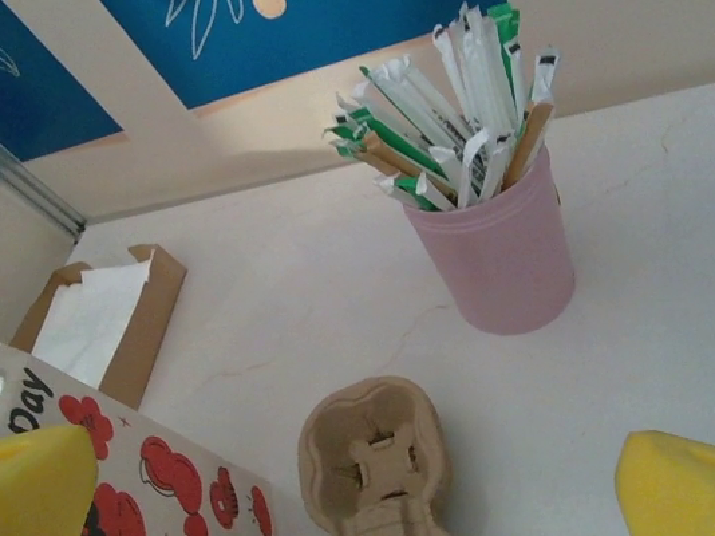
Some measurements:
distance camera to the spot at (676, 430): 13.9 inches
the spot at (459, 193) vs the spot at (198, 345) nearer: The spot at (459, 193)
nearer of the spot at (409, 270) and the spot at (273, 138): The spot at (409, 270)
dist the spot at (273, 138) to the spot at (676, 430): 21.9 inches
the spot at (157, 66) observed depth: 25.3 inches
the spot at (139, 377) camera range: 23.3 inches
